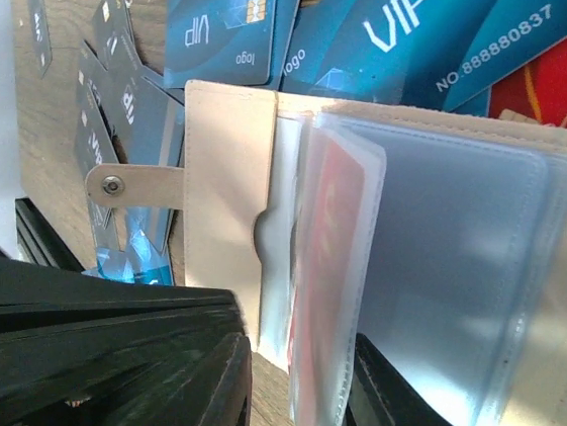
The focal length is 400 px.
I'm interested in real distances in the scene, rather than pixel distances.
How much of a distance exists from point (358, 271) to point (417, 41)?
6.1cm

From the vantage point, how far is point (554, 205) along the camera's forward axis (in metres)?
0.08

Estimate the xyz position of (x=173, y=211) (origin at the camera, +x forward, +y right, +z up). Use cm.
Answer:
(21.4, -5.9, 0.1)

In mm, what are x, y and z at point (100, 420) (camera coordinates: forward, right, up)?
(121, -56, -64)

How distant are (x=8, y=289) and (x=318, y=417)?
0.288 ft

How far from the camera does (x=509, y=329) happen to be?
0.09 m

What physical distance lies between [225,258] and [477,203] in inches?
4.19

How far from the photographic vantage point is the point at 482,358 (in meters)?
0.09

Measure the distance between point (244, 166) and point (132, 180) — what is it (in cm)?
7.1

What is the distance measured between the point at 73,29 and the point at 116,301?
11.42 inches

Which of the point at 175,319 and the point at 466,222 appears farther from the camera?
the point at 175,319

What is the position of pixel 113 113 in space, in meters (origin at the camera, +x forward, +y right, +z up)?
(0.258, -0.111, 0.065)

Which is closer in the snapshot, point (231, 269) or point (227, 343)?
point (227, 343)

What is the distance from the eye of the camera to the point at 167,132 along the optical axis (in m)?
0.21

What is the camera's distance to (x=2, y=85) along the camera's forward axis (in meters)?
0.54

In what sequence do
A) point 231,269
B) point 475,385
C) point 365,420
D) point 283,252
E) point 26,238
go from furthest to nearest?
point 26,238 > point 231,269 > point 283,252 > point 475,385 > point 365,420

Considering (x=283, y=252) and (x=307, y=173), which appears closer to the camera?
(x=307, y=173)

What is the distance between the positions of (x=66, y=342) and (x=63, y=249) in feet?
1.20

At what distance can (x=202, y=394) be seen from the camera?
64mm

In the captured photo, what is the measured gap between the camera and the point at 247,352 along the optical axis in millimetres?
91

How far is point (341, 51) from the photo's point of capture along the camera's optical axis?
0.391 feet

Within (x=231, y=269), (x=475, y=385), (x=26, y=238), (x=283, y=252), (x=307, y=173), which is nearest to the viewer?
(x=475, y=385)

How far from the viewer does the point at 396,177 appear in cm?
9.8
